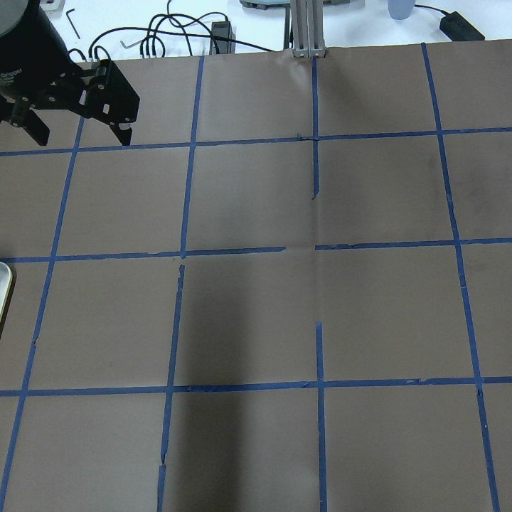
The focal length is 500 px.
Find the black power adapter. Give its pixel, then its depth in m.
(452, 24), 1.172 m
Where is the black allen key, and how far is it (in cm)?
(67, 12), 129.2 cm
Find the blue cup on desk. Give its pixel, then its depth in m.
(398, 9), 1.184 m
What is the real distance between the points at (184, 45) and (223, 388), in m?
0.843
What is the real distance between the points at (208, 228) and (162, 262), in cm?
10.1
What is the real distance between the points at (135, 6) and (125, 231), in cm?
71.1
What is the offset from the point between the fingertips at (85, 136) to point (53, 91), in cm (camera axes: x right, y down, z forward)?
1.2, -1.8, -9.2
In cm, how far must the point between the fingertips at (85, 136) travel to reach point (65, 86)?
9.9
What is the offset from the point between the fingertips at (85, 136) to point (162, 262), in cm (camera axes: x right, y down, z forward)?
-2.1, 14.0, 35.8
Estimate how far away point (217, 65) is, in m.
1.083
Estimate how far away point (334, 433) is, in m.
0.750
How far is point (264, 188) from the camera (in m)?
0.945
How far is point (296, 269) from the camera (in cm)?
86.8
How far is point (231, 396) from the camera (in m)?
0.784
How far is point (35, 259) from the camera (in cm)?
90.5
